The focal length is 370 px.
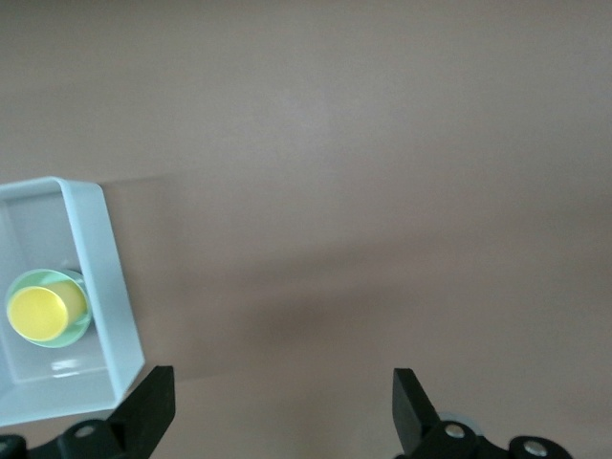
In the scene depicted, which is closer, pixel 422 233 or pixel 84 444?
pixel 84 444

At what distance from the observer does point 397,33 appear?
52.2 centimetres

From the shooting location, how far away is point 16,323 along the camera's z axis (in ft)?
1.69

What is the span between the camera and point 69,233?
576 millimetres

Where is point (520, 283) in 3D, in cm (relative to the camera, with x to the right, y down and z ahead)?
(34.1, 8.0, 59.2)

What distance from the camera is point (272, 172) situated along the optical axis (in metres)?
0.56

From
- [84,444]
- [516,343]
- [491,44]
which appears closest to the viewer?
[84,444]

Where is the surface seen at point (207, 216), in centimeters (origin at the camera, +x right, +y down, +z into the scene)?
(-15.7, -2.6, 57.2)

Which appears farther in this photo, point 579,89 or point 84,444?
point 579,89

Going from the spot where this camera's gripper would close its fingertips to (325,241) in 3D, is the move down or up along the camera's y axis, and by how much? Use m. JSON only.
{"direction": "up", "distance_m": 0.050}

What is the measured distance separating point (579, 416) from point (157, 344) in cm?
73.3

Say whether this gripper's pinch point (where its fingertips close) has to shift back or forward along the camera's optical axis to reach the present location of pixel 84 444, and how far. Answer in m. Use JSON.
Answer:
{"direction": "back", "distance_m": 0.067}

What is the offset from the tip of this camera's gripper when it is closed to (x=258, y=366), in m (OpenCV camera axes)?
(-0.074, 0.161, 0.456)

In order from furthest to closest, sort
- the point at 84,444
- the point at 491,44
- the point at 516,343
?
the point at 516,343
the point at 491,44
the point at 84,444

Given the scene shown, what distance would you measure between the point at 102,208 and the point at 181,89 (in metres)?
0.21

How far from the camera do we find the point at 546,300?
598 millimetres

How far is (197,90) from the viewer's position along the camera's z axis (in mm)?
538

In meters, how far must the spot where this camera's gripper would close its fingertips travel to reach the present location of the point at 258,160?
0.43

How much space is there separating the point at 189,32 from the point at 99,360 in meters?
0.54

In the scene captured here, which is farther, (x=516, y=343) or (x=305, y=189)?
(x=516, y=343)

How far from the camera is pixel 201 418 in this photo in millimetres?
638

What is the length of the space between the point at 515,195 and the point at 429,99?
198 millimetres

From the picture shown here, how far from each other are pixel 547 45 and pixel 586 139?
15.0cm

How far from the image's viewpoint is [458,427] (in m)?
0.10

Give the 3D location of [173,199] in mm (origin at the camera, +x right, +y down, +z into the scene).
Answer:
(-208, -53, 567)

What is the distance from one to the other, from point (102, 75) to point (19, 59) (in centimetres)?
11.8

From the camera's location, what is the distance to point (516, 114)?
543 mm
